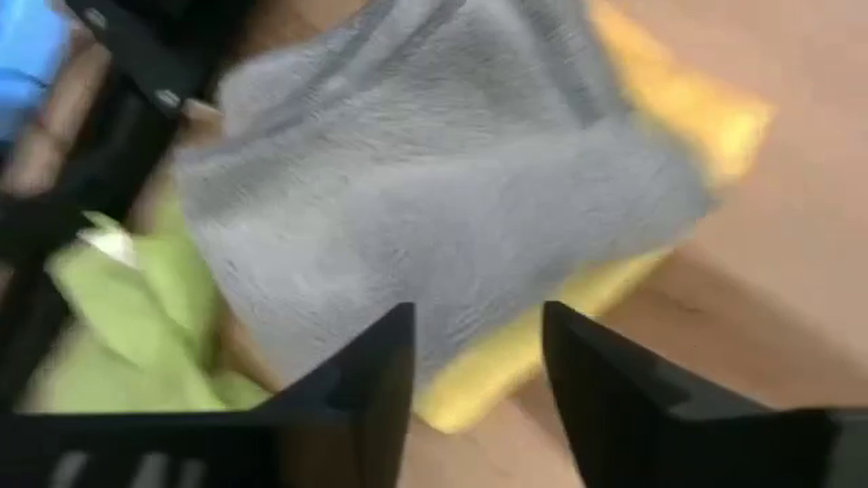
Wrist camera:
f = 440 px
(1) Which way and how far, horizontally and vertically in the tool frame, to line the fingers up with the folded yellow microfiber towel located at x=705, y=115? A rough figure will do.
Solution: The alignment correction needed for the folded yellow microfiber towel located at x=705, y=115 in the gripper's own frame is 3 inches right and 2 inches up.
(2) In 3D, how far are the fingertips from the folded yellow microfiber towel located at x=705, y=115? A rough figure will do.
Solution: About 4 inches from the folded yellow microfiber towel located at x=705, y=115.
